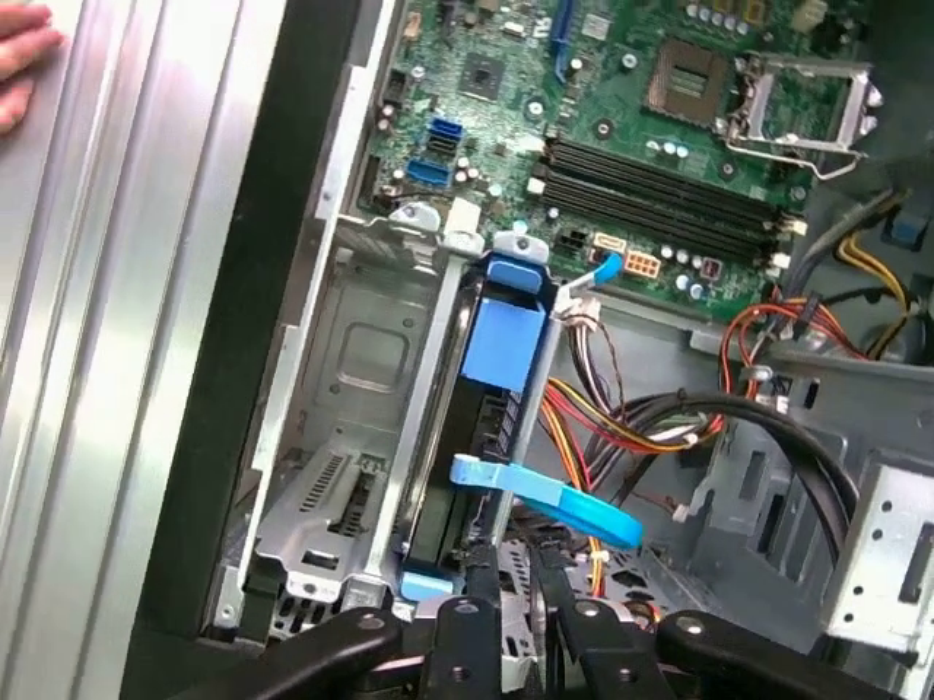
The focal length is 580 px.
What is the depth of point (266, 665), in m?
0.092
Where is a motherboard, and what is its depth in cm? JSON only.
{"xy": [578, 117], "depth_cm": 31.9}
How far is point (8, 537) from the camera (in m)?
0.332
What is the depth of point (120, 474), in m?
0.333
